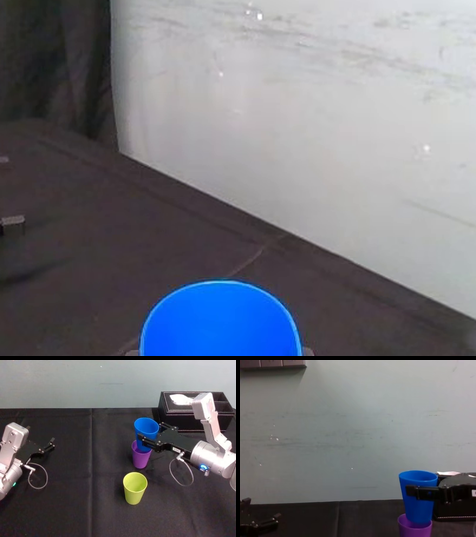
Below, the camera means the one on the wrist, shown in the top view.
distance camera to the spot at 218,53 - 90.7 centimeters
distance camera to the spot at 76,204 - 58.0 centimeters
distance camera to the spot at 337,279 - 47.3 centimeters
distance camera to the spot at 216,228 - 54.7 centimeters
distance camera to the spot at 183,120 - 102.9 centimeters
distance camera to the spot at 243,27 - 85.2 centimeters
